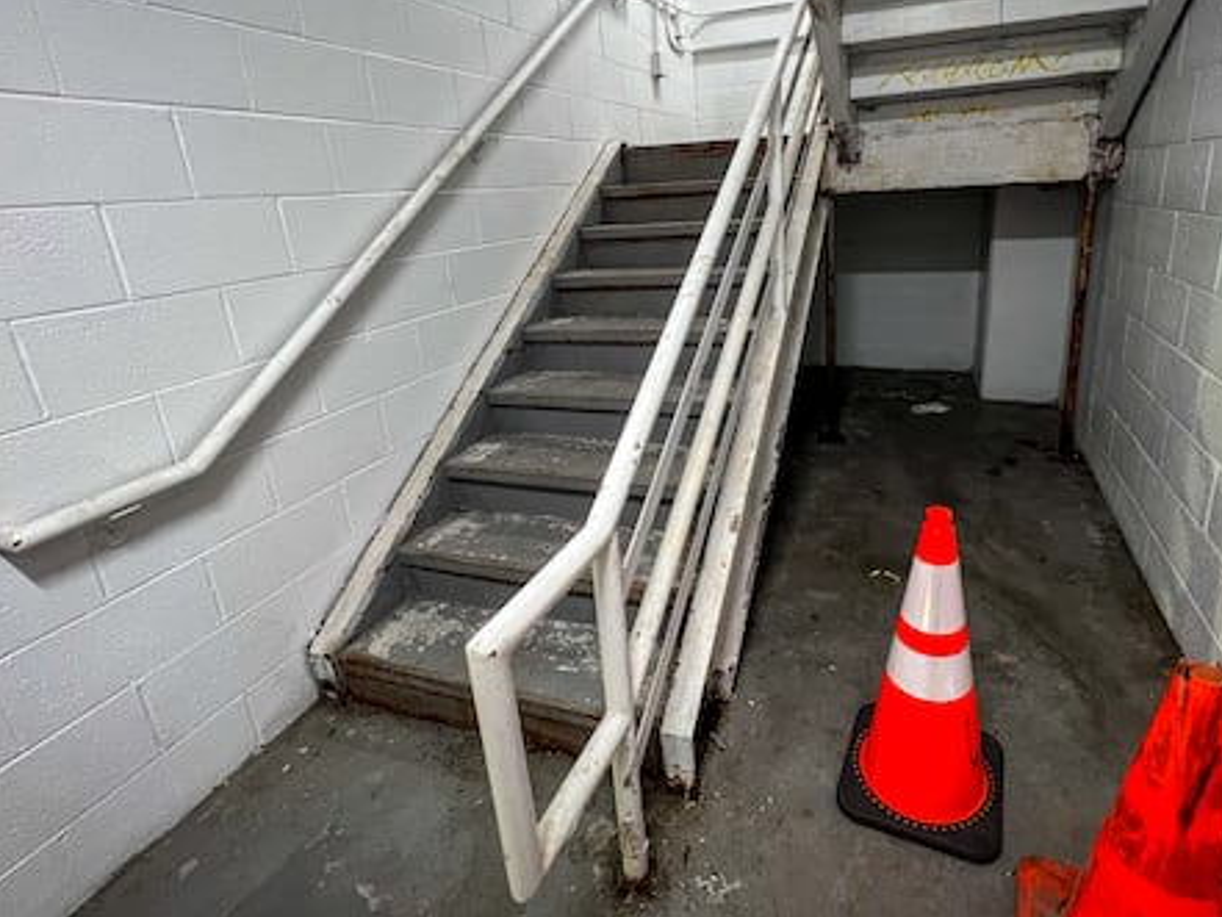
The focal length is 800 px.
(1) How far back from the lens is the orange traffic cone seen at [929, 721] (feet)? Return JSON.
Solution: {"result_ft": 5}
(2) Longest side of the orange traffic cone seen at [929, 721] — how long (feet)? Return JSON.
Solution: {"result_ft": 2}
